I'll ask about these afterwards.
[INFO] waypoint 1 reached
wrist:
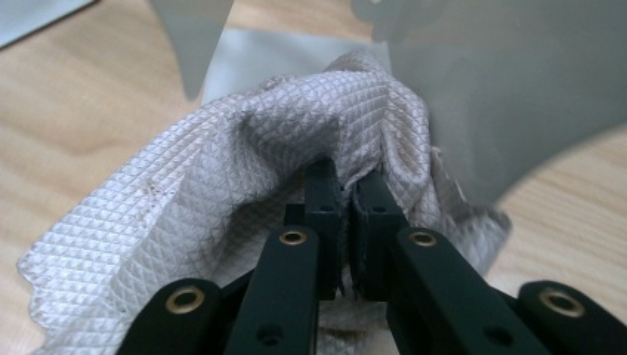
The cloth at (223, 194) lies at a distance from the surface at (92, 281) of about 0.042 m.
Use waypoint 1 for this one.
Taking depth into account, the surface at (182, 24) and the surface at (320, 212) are 0.137 m apart.
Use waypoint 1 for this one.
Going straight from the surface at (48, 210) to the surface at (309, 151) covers 0.095 m.
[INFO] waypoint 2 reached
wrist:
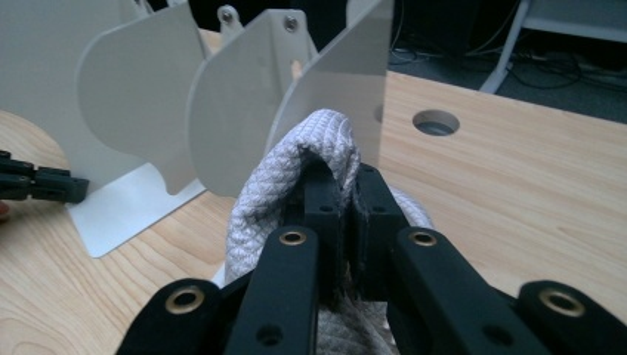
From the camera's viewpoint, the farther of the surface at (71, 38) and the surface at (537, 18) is the surface at (537, 18).
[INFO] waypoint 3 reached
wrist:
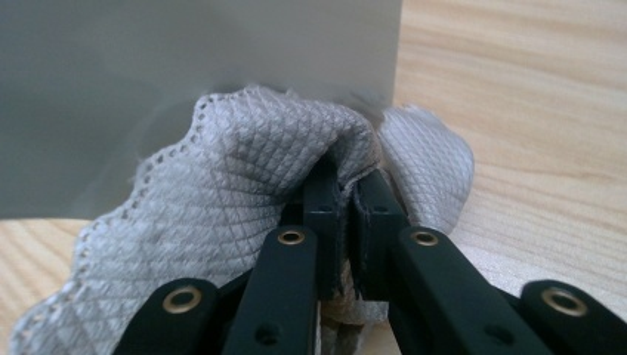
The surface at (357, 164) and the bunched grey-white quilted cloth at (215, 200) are 0.042 m apart.
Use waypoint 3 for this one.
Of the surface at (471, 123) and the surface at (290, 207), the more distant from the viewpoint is the surface at (471, 123).
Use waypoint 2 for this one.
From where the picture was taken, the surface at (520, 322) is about 0.048 m away.
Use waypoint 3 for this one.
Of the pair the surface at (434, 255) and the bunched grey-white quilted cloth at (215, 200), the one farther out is the bunched grey-white quilted cloth at (215, 200).
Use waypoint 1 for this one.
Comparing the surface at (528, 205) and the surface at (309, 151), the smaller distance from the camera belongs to the surface at (309, 151).
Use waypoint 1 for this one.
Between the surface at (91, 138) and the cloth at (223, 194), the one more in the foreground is the cloth at (223, 194).
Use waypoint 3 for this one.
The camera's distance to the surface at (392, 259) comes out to 0.072 m.
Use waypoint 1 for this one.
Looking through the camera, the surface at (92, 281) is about 0.086 m away.
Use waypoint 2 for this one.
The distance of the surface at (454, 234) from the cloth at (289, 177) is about 0.203 m.
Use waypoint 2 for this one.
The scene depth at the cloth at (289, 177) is 0.092 m.
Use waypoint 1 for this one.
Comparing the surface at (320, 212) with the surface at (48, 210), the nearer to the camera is the surface at (320, 212).
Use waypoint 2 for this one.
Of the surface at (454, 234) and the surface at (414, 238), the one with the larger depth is the surface at (454, 234).
